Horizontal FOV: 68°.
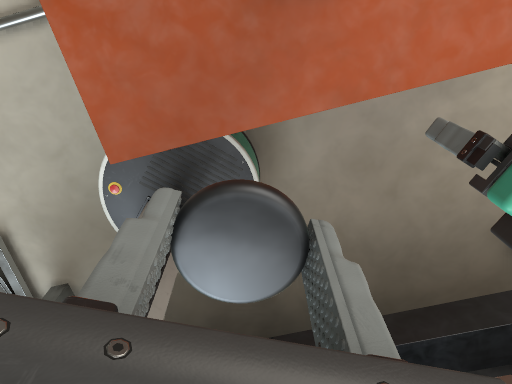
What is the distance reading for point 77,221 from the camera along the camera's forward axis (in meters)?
1.692

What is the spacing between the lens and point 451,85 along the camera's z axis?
57.55 inches

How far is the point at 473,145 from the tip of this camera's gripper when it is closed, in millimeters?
214

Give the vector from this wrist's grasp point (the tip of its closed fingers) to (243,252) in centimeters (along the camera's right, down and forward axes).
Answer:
(0.1, 1.0, -1.4)

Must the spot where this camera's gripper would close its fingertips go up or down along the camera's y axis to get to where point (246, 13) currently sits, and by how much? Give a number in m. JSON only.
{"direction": "up", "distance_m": 0.265}

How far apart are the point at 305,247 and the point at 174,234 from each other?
0.051 m

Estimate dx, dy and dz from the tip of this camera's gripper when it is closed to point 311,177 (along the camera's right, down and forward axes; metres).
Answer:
(0.242, -0.076, 1.448)

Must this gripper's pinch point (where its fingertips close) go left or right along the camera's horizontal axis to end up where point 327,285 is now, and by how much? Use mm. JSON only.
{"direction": "right", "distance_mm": 29}

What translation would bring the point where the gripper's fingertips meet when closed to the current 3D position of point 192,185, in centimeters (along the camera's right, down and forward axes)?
(-21.7, -3.7, 116.8)

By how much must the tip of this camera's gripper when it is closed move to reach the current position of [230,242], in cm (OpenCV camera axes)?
(-0.4, 0.6, -1.6)

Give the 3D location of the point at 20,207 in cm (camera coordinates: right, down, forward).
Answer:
(-103.3, 6.8, 166.2)

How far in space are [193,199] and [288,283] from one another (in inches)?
2.07

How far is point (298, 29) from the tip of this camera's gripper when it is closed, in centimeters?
45.6

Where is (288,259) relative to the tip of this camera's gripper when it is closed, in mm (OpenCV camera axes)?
(19, 13, -13)

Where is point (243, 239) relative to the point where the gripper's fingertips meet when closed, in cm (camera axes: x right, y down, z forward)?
(0.1, 0.4, -1.7)

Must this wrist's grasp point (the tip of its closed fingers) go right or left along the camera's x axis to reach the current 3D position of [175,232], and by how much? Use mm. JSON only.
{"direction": "left", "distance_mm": 25}

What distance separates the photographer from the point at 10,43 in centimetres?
139.3

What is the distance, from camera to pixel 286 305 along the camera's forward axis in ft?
6.195

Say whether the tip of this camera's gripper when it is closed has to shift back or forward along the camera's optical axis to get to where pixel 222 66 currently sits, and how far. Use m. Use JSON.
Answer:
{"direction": "forward", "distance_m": 0.398}

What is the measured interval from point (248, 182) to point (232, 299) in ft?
0.171
